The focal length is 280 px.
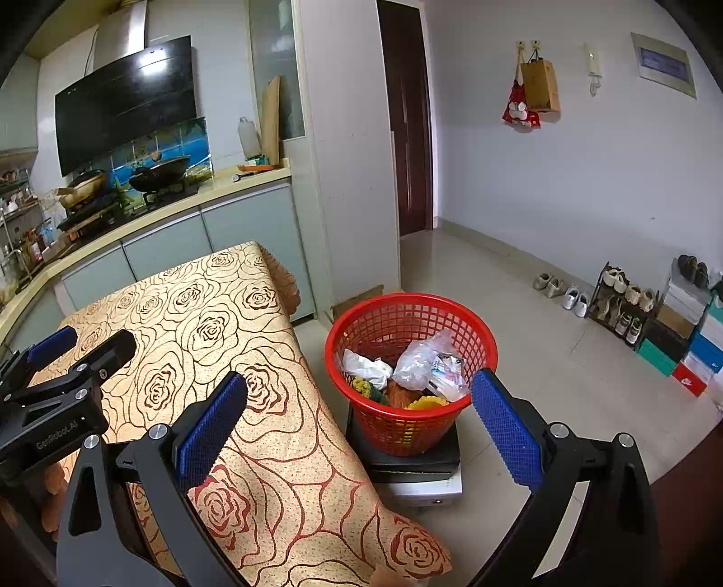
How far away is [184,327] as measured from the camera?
1.235 ft

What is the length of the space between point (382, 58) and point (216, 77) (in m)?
0.989

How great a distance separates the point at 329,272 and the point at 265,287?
600 mm

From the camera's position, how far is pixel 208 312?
40.6 centimetres

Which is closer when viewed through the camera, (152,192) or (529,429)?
(529,429)

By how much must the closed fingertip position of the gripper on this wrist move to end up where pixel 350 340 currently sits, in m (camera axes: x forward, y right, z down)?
(0.251, -0.013, 0.024)

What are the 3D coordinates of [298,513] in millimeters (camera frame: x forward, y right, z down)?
(164, -47, 170)

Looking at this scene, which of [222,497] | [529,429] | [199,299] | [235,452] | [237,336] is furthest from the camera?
[199,299]

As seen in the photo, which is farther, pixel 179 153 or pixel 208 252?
pixel 179 153

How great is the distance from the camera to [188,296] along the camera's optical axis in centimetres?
45.3

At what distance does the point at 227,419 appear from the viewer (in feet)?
0.283

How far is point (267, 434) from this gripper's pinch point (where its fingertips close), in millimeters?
161

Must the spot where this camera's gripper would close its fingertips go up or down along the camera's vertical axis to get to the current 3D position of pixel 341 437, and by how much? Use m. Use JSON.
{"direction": "down", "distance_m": 0.089}

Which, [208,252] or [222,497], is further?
[208,252]

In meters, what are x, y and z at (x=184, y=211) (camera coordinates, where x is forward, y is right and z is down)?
(0.875, -0.668, -0.326)

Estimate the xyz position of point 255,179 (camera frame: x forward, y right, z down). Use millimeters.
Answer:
(973, -409, -459)

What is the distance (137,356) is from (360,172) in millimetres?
854

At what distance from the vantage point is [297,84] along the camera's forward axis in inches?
27.41

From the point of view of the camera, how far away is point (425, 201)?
2.237 metres

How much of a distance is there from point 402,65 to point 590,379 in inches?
91.14

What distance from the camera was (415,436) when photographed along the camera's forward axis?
304 millimetres

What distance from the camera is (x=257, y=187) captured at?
0.994 m

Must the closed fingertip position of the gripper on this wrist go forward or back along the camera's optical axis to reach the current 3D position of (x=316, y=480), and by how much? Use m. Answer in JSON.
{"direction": "forward", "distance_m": 0.061}

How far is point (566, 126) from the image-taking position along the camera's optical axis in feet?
3.390

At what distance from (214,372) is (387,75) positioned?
2.131 meters

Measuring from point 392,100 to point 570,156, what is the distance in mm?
1284

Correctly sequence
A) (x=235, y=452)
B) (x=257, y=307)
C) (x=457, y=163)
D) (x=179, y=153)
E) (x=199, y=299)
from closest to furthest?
1. (x=235, y=452)
2. (x=257, y=307)
3. (x=199, y=299)
4. (x=179, y=153)
5. (x=457, y=163)
